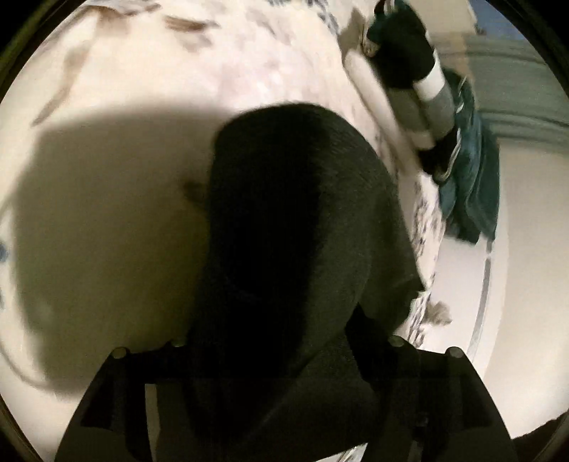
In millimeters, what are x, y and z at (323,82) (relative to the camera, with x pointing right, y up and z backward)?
(28, 125, -135)

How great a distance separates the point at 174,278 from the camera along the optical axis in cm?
7.9

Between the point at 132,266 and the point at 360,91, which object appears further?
the point at 360,91

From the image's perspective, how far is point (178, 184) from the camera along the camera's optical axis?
0.245ft

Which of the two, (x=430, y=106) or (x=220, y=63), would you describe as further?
(x=430, y=106)

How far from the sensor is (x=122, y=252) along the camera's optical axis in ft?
0.20

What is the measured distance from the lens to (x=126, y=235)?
0.06 meters

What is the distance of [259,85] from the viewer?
0.09 meters

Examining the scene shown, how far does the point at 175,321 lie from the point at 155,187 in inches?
2.20

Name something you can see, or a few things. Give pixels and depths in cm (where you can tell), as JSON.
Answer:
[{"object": "dark small garment", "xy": [302, 220]}, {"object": "white floral bed cover", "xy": [178, 71], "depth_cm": 6.1}]

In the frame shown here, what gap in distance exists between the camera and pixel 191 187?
0.260 feet

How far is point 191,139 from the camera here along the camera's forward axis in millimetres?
74

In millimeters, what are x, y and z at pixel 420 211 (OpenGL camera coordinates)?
(301, 69, -425)

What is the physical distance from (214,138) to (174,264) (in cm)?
5.5

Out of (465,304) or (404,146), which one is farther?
(465,304)

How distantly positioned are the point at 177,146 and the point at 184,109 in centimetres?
1.7

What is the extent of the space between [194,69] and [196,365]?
0.12 m

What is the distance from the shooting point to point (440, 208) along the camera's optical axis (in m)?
0.74
